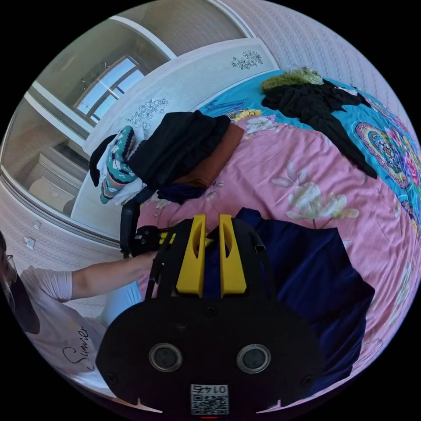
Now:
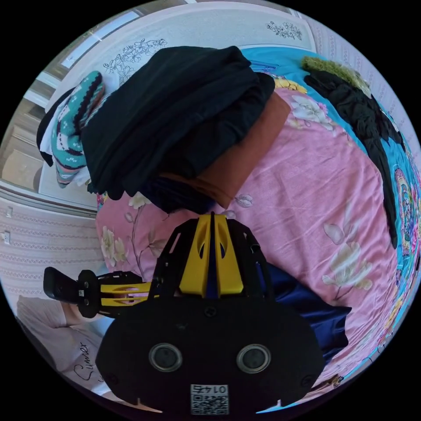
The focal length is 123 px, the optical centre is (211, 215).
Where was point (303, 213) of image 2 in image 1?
[252, 177]
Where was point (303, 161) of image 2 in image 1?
[251, 154]
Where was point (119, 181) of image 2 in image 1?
[156, 178]
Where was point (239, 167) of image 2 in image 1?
[211, 166]
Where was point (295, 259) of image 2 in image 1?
[255, 204]
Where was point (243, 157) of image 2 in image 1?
[212, 161]
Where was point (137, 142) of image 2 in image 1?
[164, 159]
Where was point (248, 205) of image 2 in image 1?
[222, 185]
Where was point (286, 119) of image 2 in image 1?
[242, 137]
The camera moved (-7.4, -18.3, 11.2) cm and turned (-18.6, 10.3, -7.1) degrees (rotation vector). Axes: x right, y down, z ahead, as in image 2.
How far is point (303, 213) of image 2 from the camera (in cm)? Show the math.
In image 1: (252, 177)
Lens distortion: too large to triangulate
Depth by eye: about 17.0 cm
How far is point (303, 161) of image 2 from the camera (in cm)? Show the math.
In image 1: (251, 154)
Lens distortion: too large to triangulate
Depth by eye: about 18.0 cm
